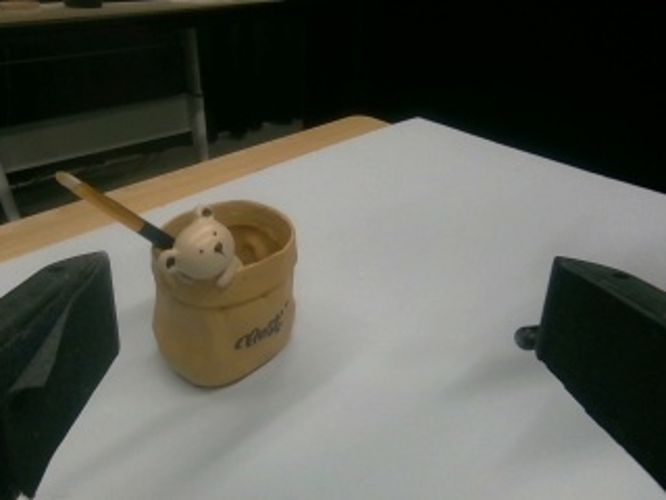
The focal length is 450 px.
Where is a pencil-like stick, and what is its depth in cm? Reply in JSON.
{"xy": [100, 203], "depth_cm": 20.1}
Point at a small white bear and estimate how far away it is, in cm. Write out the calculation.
Position in the image: (198, 259)
Endpoints: (181, 234), (233, 276)
Size in pixels = √((233 - 181)² + (276 - 234)²) = 67 px
True size ≈ 3.1 cm
Distance from the camera = focal length · true size / size in pixels = 450 · 3.1 / 67 = 20.8 cm
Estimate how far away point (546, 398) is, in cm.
25.1
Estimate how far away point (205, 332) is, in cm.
22.8
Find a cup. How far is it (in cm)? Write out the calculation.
Position in the image: (221, 317)
Endpoints: (157, 293), (292, 293)
Size in pixels = 292 - 157 = 135 px
True size ≈ 7.2 cm
Distance from the camera = focal length · true size / size in pixels = 450 · 7.2 / 135 = 24.0 cm
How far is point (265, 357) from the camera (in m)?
0.257
